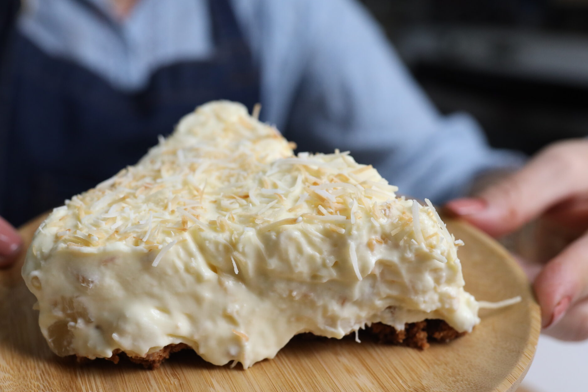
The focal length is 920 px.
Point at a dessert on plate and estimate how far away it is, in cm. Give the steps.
Location: (242, 251)
Endpoints: (28, 254), (455, 251)
Apparent size = √((455 - 28)² + (254 - 251)²) = 427 px
Real size ≈ 14.2 cm
Distance from the camera = focal length × real size / apparent size = 920 × 14.2 / 427 = 30.6 cm
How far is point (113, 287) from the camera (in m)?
0.300
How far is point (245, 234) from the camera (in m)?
0.298
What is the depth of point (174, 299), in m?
0.304
